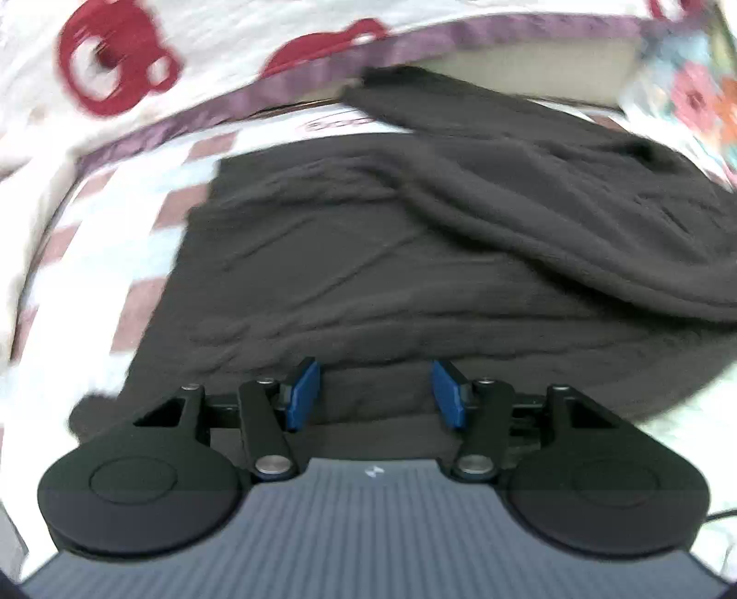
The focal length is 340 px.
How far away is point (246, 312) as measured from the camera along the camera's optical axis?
203 millimetres

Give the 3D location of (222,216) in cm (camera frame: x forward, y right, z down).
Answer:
(25.4, -12.0, -5.6)

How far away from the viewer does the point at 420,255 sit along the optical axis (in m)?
0.227

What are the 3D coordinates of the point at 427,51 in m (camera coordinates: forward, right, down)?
(0.409, 0.077, -0.337)

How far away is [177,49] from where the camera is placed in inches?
13.49

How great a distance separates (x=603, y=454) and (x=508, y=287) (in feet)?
0.491

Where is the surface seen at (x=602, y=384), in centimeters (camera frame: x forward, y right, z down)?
(16.2, 13.2, 5.6)

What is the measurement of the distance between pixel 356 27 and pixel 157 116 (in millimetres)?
319

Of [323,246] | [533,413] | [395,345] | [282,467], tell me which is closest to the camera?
[282,467]

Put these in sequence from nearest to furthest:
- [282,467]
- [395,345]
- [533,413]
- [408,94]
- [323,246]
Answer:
[282,467]
[533,413]
[395,345]
[323,246]
[408,94]

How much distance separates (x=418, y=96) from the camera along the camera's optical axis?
40.3cm

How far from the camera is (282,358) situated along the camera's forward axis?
17.7 centimetres

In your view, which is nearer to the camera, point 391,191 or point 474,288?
point 474,288

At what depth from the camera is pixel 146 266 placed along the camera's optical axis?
0.238 meters

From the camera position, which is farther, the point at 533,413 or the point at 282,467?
the point at 533,413

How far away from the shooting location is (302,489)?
2.14 inches

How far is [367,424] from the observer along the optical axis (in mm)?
156

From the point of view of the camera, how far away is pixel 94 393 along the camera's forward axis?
0.166 metres

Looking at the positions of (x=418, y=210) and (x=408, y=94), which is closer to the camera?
(x=418, y=210)

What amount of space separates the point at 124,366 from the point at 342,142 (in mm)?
262

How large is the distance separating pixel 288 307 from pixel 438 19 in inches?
17.38

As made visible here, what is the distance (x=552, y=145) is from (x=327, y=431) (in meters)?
0.349

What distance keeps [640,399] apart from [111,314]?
1.192 feet
